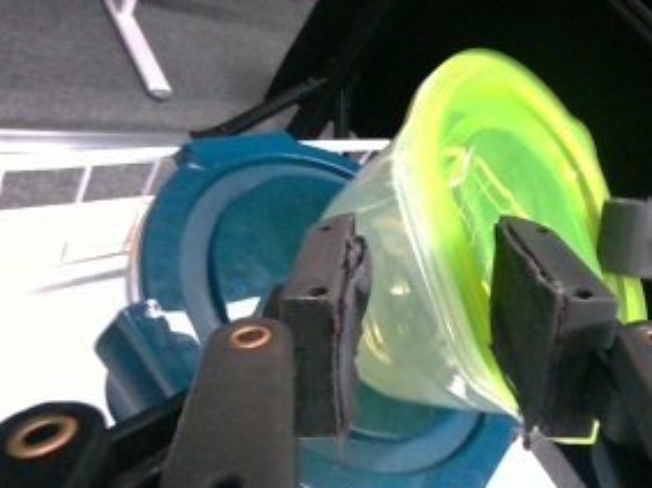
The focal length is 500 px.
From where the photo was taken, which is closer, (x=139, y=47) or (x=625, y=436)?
(x=625, y=436)

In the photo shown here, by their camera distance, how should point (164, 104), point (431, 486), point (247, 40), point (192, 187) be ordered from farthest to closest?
point (247, 40), point (164, 104), point (192, 187), point (431, 486)

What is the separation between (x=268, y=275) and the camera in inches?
6.63

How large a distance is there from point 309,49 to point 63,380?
3.798 feet

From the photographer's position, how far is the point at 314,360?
79 mm

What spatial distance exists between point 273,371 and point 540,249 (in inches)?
2.05

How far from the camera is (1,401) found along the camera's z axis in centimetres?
33.6

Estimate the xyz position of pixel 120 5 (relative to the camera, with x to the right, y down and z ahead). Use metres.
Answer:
(-0.617, -0.725, 1.583)

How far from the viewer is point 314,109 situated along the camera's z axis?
1314 millimetres

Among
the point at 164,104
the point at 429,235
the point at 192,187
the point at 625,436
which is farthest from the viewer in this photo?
the point at 164,104

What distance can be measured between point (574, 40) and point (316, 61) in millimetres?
640

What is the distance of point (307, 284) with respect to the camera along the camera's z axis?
0.081 m

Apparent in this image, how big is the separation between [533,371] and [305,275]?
1.62 inches

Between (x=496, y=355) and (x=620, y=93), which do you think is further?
(x=620, y=93)

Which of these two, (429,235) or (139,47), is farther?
(139,47)

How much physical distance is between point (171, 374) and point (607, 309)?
10.6cm

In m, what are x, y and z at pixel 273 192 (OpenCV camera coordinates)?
(-0.019, -0.019, 0.190)

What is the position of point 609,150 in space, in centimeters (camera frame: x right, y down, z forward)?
(61.9, -20.4, 102.9)

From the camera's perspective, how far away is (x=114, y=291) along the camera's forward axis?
0.420 meters

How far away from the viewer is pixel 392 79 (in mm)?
1352

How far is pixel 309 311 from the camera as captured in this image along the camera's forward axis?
0.077 meters

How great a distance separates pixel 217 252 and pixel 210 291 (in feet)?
0.047

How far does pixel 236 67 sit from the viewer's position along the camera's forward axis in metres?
1.792
